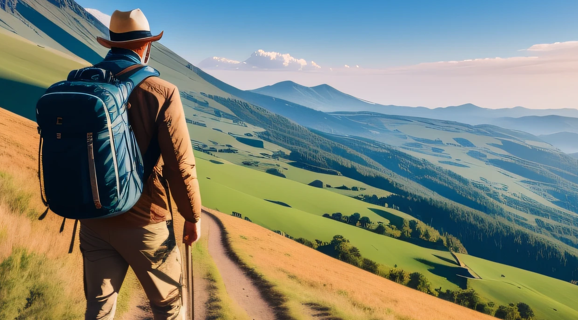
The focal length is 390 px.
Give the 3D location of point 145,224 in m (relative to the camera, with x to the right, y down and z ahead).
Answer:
(-1.06, 0.47, 2.75)

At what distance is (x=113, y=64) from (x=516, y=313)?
76047 mm

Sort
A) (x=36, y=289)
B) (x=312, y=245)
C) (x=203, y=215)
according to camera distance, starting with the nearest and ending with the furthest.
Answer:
(x=36, y=289) → (x=203, y=215) → (x=312, y=245)

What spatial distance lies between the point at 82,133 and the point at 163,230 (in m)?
0.97

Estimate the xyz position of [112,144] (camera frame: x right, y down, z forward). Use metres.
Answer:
(-1.13, -0.10, 2.37)

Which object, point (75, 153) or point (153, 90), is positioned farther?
point (153, 90)

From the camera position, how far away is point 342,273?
23.2 m

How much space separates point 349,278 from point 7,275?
19.9 m

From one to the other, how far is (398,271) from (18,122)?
55.1m

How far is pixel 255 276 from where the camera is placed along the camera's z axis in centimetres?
1198

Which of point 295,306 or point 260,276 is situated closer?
point 295,306

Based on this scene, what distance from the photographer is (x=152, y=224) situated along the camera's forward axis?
2.80m

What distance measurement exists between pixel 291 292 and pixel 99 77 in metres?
8.44

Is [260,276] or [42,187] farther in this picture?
[260,276]

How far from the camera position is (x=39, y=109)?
7.55 ft

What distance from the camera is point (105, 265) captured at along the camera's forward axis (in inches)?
109

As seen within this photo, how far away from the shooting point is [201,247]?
1444 cm

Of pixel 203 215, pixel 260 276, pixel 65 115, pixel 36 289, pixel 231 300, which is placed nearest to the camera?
pixel 65 115

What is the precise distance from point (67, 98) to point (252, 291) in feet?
28.3

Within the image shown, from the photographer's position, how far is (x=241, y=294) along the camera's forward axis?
377 inches

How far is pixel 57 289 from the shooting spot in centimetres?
377

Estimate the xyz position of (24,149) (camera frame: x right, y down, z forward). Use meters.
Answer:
(-11.07, -0.45, 15.19)

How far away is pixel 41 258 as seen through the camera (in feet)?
14.3
